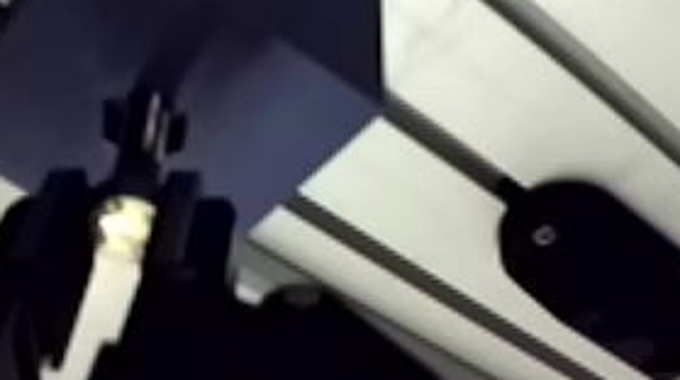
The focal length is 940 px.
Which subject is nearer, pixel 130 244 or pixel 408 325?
pixel 130 244

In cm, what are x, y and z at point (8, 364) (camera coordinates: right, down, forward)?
(-4.7, 2.5, 12.6)

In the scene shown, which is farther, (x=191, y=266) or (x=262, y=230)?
(x=262, y=230)

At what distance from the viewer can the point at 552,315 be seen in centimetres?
31.4

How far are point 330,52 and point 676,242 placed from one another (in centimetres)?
18.3

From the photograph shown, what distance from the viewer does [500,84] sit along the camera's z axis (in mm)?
277

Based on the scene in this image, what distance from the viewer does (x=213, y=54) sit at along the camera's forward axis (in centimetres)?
18.9

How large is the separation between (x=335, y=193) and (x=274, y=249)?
0.113 feet

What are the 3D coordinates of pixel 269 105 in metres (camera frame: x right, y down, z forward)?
(-0.015, -0.018, 0.198)

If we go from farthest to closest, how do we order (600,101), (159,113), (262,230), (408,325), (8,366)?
1. (408,325)
2. (262,230)
3. (600,101)
4. (159,113)
5. (8,366)

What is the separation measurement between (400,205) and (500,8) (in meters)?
0.08

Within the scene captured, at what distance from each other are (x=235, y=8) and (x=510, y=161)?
0.14 metres

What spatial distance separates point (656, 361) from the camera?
12.30 inches

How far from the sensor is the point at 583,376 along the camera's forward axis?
38.0cm

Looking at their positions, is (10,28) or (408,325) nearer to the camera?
(10,28)

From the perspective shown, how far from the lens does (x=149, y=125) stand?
0.19 m

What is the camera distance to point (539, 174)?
301 millimetres

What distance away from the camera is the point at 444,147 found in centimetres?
30.2

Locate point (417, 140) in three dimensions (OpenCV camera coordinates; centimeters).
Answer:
(2.4, -1.6, 29.4)

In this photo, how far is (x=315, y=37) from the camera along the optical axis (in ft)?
0.64

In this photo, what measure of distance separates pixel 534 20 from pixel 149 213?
0.15 meters

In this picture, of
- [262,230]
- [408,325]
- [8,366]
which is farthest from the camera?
[408,325]

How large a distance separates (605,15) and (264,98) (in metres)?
0.12
